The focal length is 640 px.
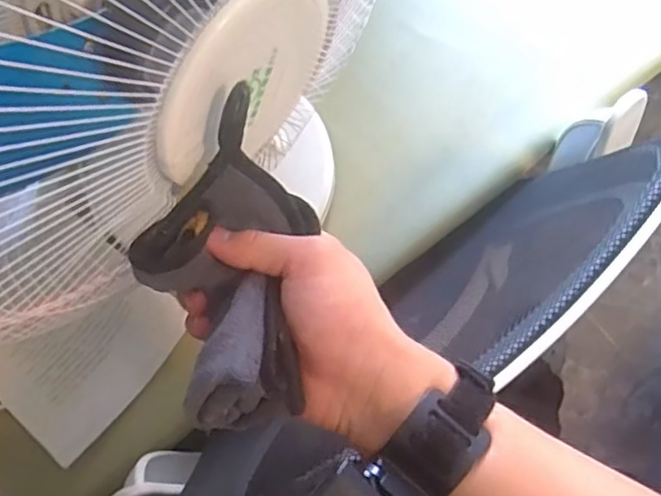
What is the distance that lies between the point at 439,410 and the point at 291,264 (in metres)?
0.096

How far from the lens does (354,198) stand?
2.126 ft

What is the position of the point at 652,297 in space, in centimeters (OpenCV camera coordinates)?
(64.6, 9.9, 129.0)

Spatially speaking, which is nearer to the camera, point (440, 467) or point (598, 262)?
point (440, 467)

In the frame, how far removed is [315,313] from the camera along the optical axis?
0.300 m

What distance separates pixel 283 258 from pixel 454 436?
114mm

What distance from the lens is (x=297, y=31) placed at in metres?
0.323

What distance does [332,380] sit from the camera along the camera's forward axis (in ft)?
1.019

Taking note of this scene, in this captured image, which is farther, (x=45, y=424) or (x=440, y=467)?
(x=45, y=424)

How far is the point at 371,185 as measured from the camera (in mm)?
653

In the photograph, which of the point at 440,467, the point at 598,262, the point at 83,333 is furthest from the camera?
the point at 83,333

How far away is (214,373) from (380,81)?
1.568ft

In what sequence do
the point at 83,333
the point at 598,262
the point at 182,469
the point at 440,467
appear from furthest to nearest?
the point at 83,333
the point at 182,469
the point at 598,262
the point at 440,467

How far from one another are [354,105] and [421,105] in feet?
0.252

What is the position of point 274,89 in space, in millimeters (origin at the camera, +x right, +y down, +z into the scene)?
(-30, -84, 343)

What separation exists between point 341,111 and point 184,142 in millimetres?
382

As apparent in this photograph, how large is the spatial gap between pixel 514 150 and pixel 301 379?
44.7 centimetres

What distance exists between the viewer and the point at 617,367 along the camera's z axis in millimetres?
1272

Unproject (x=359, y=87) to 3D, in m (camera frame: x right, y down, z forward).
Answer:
(0.031, -0.169, 0.677)

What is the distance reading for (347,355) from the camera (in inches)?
11.93

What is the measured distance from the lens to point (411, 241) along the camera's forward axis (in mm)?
652

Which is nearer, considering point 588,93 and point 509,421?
point 509,421

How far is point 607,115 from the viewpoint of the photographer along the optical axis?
572 mm
